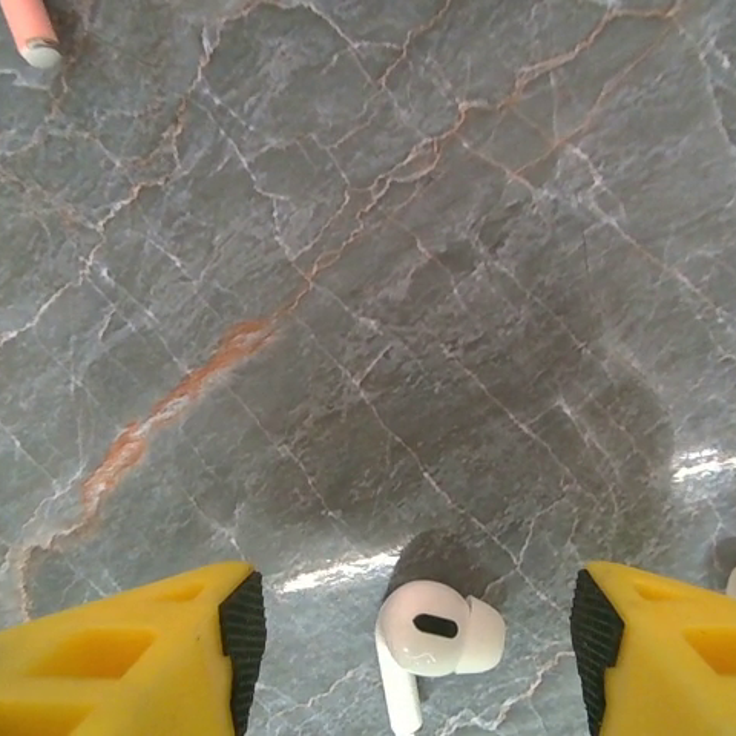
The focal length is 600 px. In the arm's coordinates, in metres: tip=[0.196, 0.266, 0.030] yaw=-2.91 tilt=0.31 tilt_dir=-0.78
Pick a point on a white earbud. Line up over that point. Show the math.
White earbud: pixel (439, 632)
Spot straight below the gripper: (432, 539)
Gap right in the image: about 0.003 m
Gap up in the image: about -0.011 m
Image right, in the arm's axes = (cos(yaw), sin(yaw)) = (cos(-2.91), sin(-2.91)) = (-0.973, -0.230)
Image up, in the arm's axes = (-sin(yaw), cos(yaw)) = (0.230, -0.973)
Move = gap right * image right + gap up * image up = 0.003 * (-0.973, -0.230) + (-0.011) * (0.230, -0.973) = (-0.005, 0.010) m
Goal = tip + move = (0.196, 0.266) + (-0.005, 0.010) = (0.191, 0.276) m
Length of the move = sqrt((-0.005)^2 + 0.010^2) = 0.011 m
Lined up already (within 0.02 m)? 0.011 < 0.02, so yes
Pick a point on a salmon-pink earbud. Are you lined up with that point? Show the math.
Salmon-pink earbud: pixel (31, 28)
Spot straight below the gripper: (432, 539)
Gap right in the image: about -0.064 m
Gap up in the image: about 0.086 m
Image right, in the arm's axes = (cos(yaw), sin(yaw)) = (cos(-2.91), sin(-2.91)) = (-0.973, -0.230)
Image up, in the arm's axes = (-sin(yaw), cos(yaw)) = (0.230, -0.973)
Move = gap right * image right + gap up * image up = -0.064 * (-0.973, -0.230) + 0.086 * (0.230, -0.973) = (0.082, -0.069) m
Goal = tip + move = (0.196, 0.266) + (0.082, -0.069) = (0.278, 0.197) m
Length of the move = sqrt(0.082^2 + (-0.069)^2) = 0.107 m
Lined up (within 0.02 m)? 0.107 >= 0.02, so no
